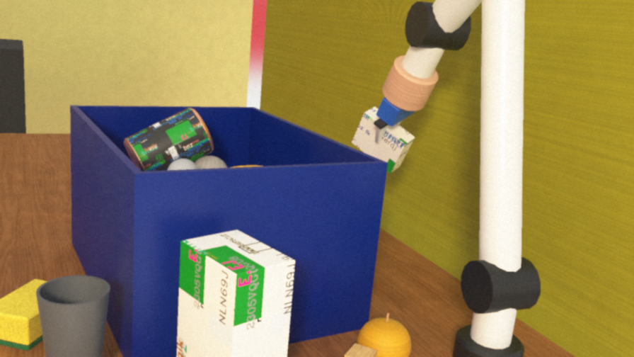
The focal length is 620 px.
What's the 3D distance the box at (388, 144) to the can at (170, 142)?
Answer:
326 mm
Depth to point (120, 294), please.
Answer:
678 mm
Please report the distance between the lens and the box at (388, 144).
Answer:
950 mm
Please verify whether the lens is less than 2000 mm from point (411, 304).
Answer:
yes
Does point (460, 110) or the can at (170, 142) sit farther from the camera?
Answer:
point (460, 110)
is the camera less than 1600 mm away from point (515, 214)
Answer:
yes
